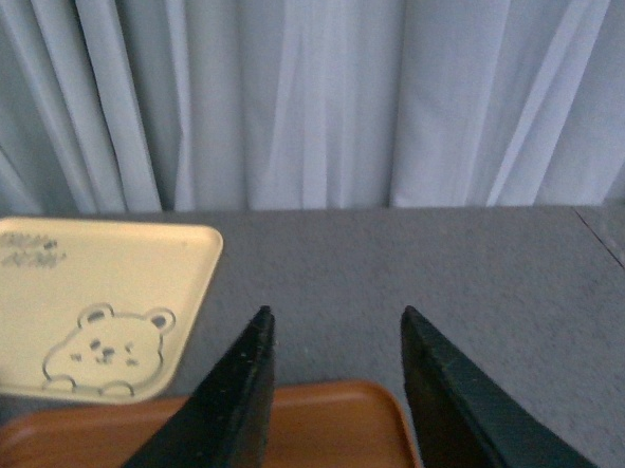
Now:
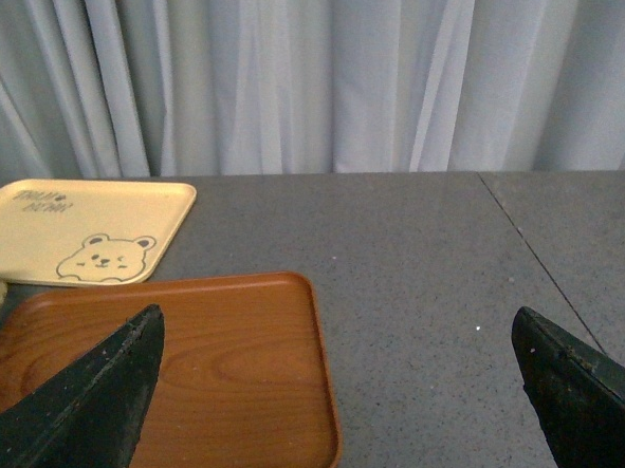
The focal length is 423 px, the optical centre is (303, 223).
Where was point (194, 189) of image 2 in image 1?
[219, 235]
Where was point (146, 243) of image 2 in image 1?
[162, 321]
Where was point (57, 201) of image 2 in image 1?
[46, 249]
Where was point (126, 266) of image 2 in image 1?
[137, 362]
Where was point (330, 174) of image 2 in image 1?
[388, 210]
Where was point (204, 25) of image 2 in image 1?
[233, 24]
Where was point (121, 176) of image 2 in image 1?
[125, 211]
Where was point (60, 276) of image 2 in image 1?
[48, 378]
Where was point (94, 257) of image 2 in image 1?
[94, 344]
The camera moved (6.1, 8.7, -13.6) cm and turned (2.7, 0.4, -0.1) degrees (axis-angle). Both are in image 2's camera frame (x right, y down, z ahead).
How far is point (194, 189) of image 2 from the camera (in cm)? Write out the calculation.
In image 1: (219, 235)
Lens distortion: small
With the camera's turn undone = (219, 235) rotated by (-2.7, -0.4, 0.1) degrees = (216, 255)
Shift in y = 255 - 189 = 66 px
Pixels from centre = 255 - 223 = 32 px
Depth = (focal length · move down - pixels from centre · move ahead) / shift = (423 · 8.7 - 32 · (-13.6)) / 66 = (3680.1 - (-435.2)) / 66 = 4115.3 / 66 = 62.4 cm
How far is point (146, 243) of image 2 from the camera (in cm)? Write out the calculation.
In image 1: (162, 321)
Lens distortion: small
With the camera's turn undone = (162, 321) rotated by (-2.7, -0.4, 0.1) degrees = (157, 342)
Shift in y = 342 - 243 = 99 px
Pixels from centre = 342 - 223 = 119 px
Depth = (focal length · move down - pixels from centre · move ahead) / shift = (423 · 8.7 - 119 · (-13.6)) / 99 = (3680.1 - (-1618.4)) / 99 = 5298.5 / 99 = 53.5 cm
